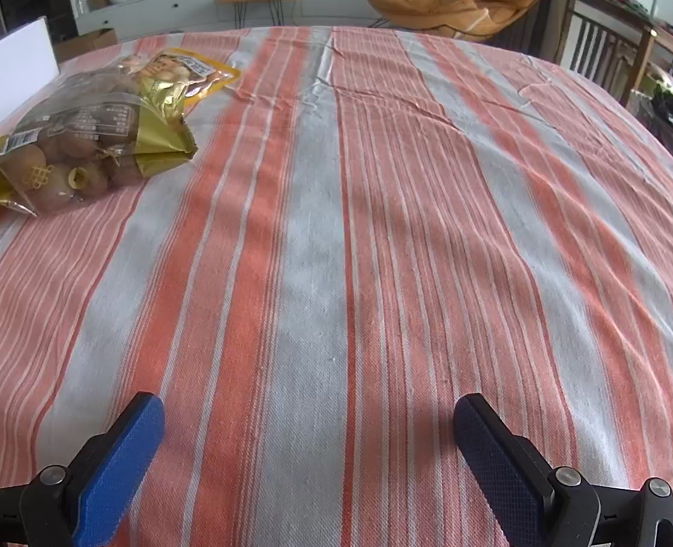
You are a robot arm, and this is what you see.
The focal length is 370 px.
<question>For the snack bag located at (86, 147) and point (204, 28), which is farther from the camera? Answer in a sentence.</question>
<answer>Point (204, 28) is further away.</answer>
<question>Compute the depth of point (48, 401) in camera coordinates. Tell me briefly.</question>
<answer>10 centimetres.</answer>
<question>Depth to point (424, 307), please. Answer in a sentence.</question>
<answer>That's 14 centimetres.</answer>
